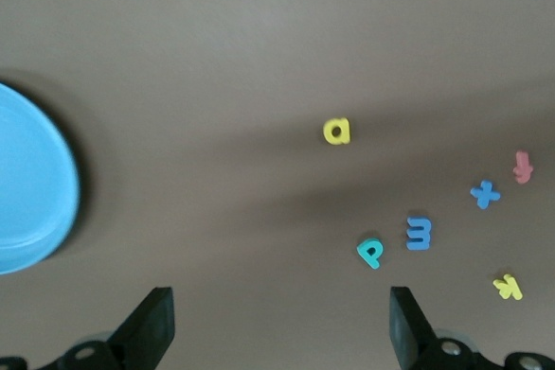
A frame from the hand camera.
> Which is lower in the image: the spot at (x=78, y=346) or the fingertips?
the spot at (x=78, y=346)
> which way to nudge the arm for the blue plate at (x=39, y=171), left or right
left
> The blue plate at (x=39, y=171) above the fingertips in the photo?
yes
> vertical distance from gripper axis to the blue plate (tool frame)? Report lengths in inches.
up: 1.2
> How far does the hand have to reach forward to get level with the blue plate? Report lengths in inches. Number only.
7.5
